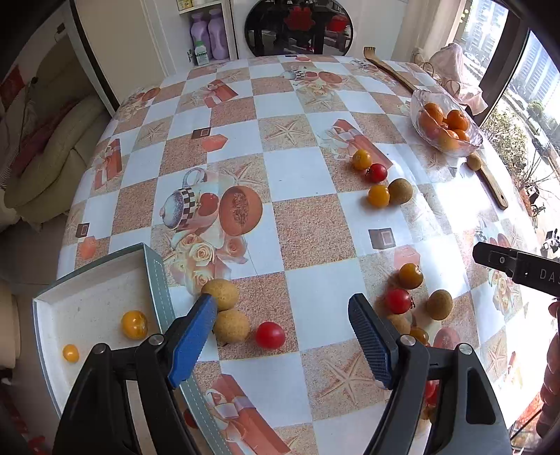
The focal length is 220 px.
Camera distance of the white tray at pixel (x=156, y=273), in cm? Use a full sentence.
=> Relative to the camera, the white tray at pixel (x=156, y=273) sits at a depth of 15.5 centimeters.
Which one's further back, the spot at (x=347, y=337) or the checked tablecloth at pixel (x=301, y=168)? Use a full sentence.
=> Comparing how far the spot at (x=347, y=337) and the checked tablecloth at pixel (x=301, y=168) are from the camera, the farther is the checked tablecloth at pixel (x=301, y=168).
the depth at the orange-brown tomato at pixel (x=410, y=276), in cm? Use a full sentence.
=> The orange-brown tomato at pixel (x=410, y=276) is at a depth of 15.3 centimeters.
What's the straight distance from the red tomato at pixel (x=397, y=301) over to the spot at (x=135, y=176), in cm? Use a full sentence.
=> The direct distance between the red tomato at pixel (x=397, y=301) and the spot at (x=135, y=176) works out to 31.4 centimeters.
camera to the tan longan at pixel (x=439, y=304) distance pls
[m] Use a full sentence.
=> The tan longan at pixel (x=439, y=304) appears at a camera distance of 0.139 meters.
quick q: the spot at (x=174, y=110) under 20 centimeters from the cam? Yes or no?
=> No
